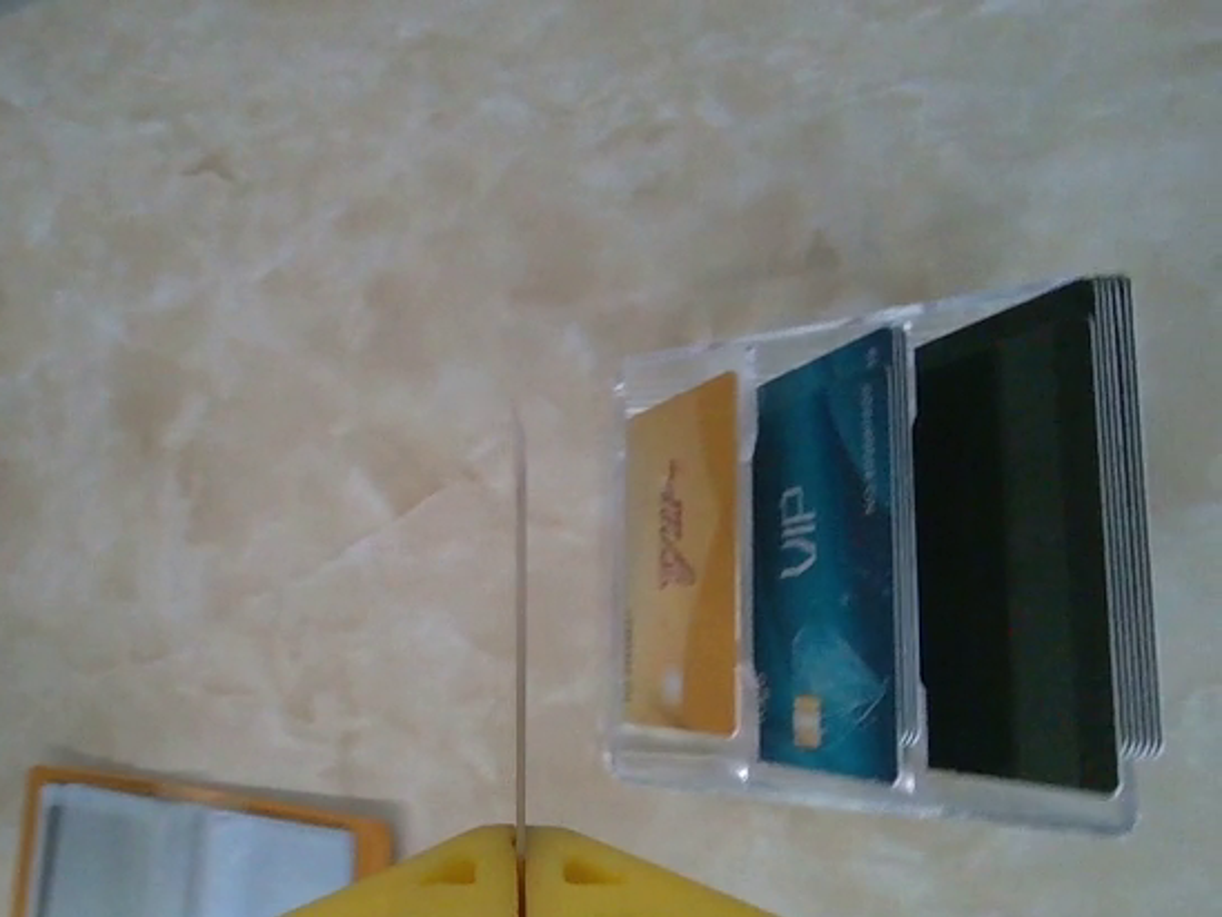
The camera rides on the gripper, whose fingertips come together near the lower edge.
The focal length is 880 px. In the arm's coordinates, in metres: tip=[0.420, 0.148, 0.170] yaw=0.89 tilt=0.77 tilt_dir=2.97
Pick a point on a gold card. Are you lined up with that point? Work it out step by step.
Gold card: pixel (680, 510)
Spot straight below the gripper: (730, 792)
Gap right in the picture ≈ -0.011 m
Gap up in the picture ≈ 0.069 m
Picture right, in the arm's axes = (cos(yaw), sin(yaw)) = (cos(0.89), sin(0.89)) = (0.629, 0.777)
Picture up, in the arm's axes = (-sin(yaw), cos(yaw)) = (-0.777, 0.629)
Move = gap right × picture right + gap up × picture up = -0.011 × (0.629, 0.777) + 0.069 × (-0.777, 0.629) = (-0.061, 0.035) m
Target = tip + move = (0.420, 0.148) + (-0.061, 0.035) = (0.359, 0.183) m
Length of the move = √((-0.061)² + 0.035²) = 0.070 m
Lined up (within 0.02 m)? 0.070 ≥ 0.02, so no
